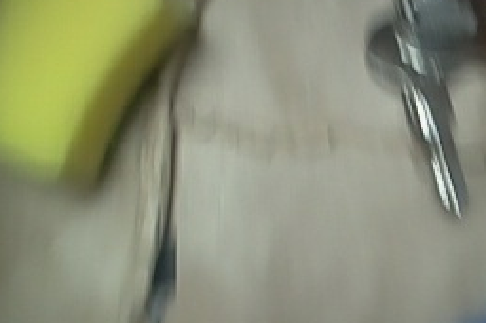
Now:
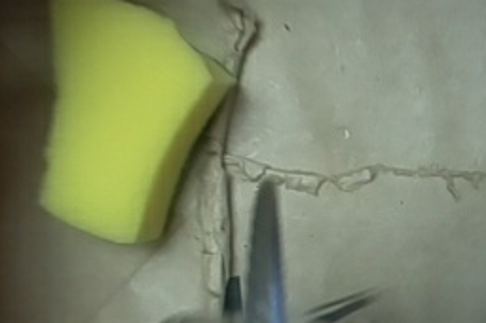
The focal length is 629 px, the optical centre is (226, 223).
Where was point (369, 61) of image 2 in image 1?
[339, 13]
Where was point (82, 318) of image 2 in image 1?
[0, 267]
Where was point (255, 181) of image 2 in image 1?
[204, 138]
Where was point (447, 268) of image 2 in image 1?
[404, 243]
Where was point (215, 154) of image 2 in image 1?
[163, 101]
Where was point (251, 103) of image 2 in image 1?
[208, 49]
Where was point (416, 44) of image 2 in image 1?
[390, 0]
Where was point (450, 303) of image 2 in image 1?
[405, 280]
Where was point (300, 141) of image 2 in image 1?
[258, 92]
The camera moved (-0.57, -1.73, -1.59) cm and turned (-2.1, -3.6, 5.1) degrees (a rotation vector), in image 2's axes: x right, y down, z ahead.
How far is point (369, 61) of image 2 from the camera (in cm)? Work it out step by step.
Match in image 1: (339, 13)
Lens distortion: small
With the camera's turn undone = (339, 13) rotated by (2.1, 3.6, -5.1) degrees = (361, -27)
Parallax in y = -27 - 61 = -88 px
Pixels from centre = -27 - 223 = -250 px
Depth = (focal length × move down - pixels from centre × move ahead) / parallax = (629 × (-1.73) - (-250) × (-1.59)) / (-88) = (-1088.17 - 397.5) / (-88) = -1485.67 / (-88) = 16.9 cm
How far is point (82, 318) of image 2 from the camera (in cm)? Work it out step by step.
Match in image 1: (0, 267)
Lens distortion: small
With the camera's turn undone = (0, 267) rotated by (2.1, 3.6, -5.1) degrees = (48, 261)
Parallax in y = 261 - 318 = -57 px
Pixels from centre = 261 - 223 = 38 px
Depth = (focal length × move down - pixels from centre × move ahead) / parallax = (629 × (-1.73) - 38 × (-1.59)) / (-57) = (-1088.17 - (-60.42)) / (-57) = -1027.75 / (-57) = 18.0 cm
